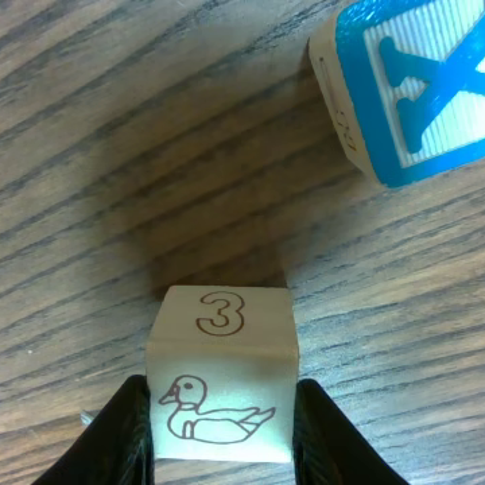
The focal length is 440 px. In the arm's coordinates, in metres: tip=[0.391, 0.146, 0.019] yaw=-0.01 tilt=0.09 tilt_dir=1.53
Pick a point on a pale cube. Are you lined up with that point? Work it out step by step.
Pale cube: at (220, 364)
Where the gripper would land: (236, 400)
Offset right in the image ≈ -0.003 m
Offset up in the image ≈ 0.013 m
Image right, in the arm's axes = (cos(yaw), sin(yaw)) = (cos(-0.01), sin(-0.01)) = (1.000, -0.010)
Image up, in the arm's axes = (-sin(yaw), cos(yaw)) = (0.010, 1.000)
Move = offset right × image right + offset up × image up = -0.003 × (1.000, -0.010) + 0.013 × (0.010, 1.000) = (-0.003, 0.013) m
Goal = tip + move = (0.391, 0.146) + (-0.003, 0.013) = (0.388, 0.159) m
Distance to move = √((-0.003)² + 0.013²) = 0.013 m
Lined up (within 0.02 m)? 0.013 < 0.02, so yes
